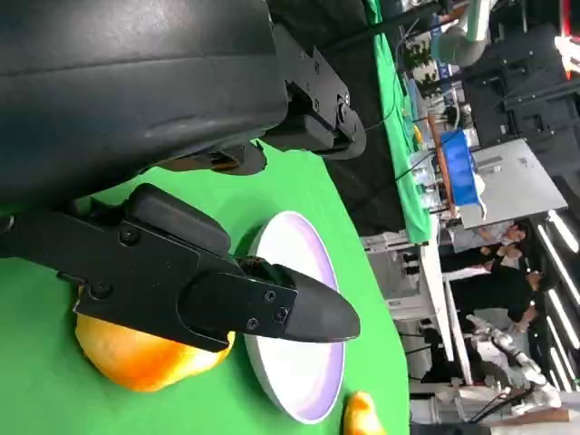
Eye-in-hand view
camera depth of the plate - 359 millimetres.
the bread at (144, 354) z-depth - 156 millimetres.
